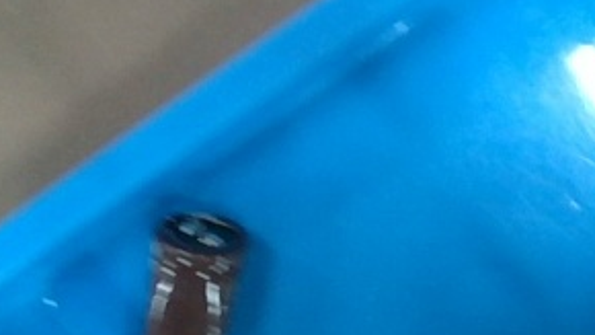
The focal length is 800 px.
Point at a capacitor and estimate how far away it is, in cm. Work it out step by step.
Location: (191, 311)
Edge pixels: (149, 314), (226, 323)
Apparent size = sqrt((226 - 149)**2 + (323 - 314)**2) = 78 px
Real size ~ 2.4 cm
Depth = focal length * real size / apparent size = 800 * 2.4 / 78 = 24.6 cm
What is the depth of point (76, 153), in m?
0.260
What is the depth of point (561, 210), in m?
0.263
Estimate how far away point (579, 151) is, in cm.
25.8
